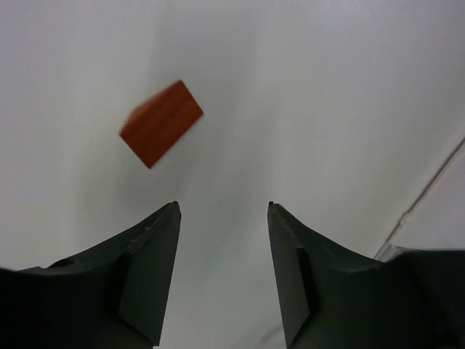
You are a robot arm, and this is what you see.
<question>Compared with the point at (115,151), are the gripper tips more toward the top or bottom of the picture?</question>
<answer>The gripper tips are closer to the bottom edge than the point at (115,151).</answer>
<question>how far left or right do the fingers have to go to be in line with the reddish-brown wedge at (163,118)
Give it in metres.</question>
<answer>Around 0.039 metres left.</answer>
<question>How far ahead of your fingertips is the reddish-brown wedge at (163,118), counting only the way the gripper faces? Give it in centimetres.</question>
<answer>It's 6.5 centimetres.</answer>
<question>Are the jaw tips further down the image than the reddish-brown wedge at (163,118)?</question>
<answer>Yes.</answer>
